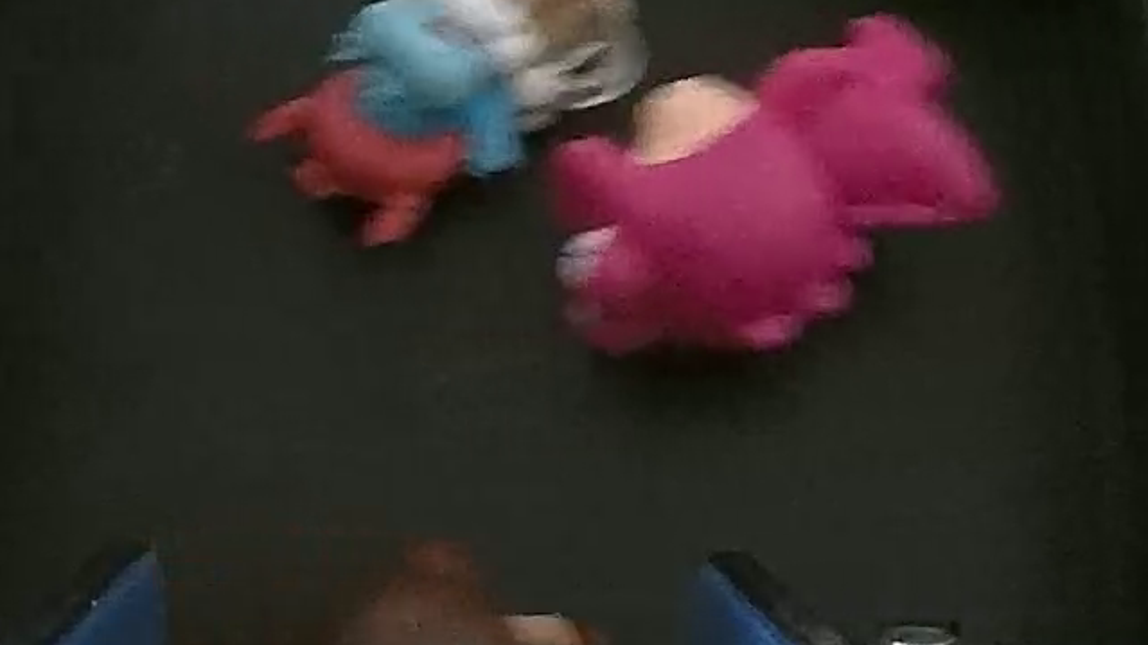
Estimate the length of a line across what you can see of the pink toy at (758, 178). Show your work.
Physical size ~ 3.6 cm
Endpoints: (726, 82), (807, 326)
Apparent size = sqrt((807 - 726)**2 + (326 - 82)**2) = 257 px
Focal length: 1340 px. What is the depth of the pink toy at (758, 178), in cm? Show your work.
Depth = focal length * physical size / apparent size = 1340 * 3.6 / 257 = 18.8 cm
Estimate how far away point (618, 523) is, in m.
0.183
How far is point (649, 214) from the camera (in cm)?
17.9
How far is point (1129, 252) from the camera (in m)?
0.188
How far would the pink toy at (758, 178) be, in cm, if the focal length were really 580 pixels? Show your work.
Depth = focal length * physical size / apparent size = 580 * 3.6 / 257 = 8.1 cm
